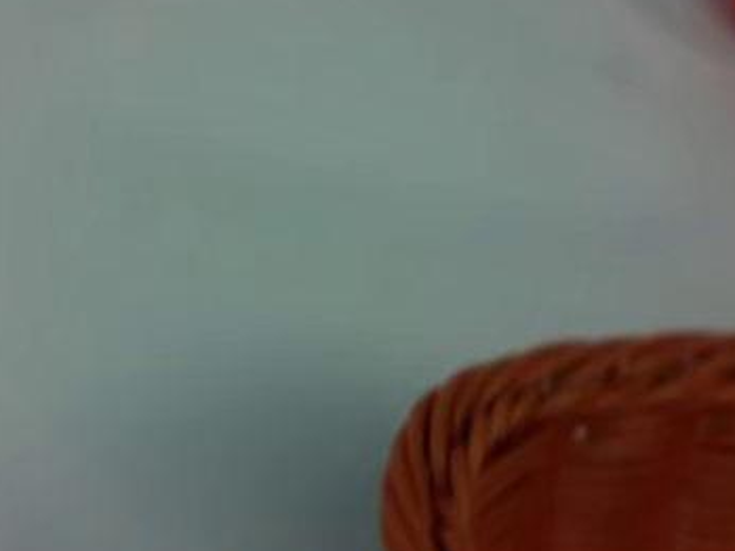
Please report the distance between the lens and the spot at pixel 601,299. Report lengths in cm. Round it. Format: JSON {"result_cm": 38}
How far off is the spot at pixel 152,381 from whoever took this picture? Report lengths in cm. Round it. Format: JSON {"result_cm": 34}
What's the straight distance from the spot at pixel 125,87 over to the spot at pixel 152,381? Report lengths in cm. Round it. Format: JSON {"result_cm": 11}
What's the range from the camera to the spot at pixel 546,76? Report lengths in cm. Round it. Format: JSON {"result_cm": 44}
